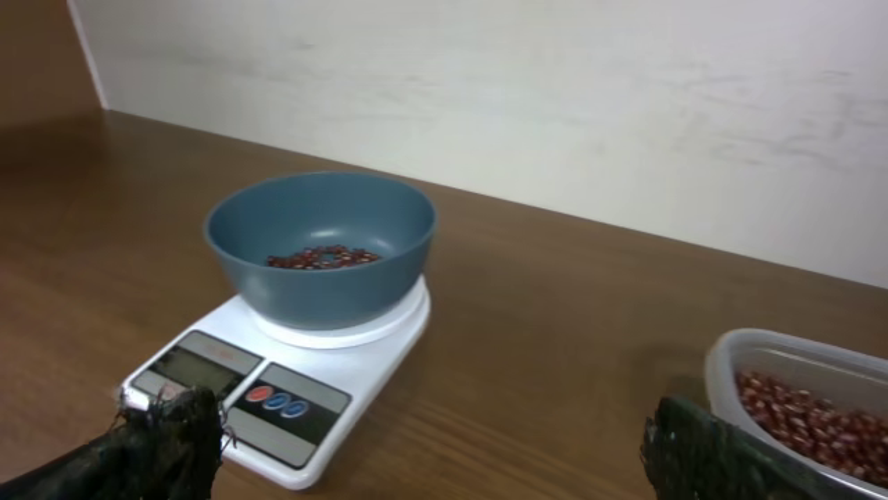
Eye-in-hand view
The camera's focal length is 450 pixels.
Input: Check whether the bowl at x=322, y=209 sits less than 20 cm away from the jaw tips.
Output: no
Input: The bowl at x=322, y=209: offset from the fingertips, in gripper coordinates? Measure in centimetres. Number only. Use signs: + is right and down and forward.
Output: (-10.9, 6.6, 31.6)
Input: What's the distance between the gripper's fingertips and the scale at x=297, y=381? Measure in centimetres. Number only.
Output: 23.2
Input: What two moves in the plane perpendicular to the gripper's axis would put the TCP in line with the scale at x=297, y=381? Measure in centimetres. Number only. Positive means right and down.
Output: (-9.6, 13.3)
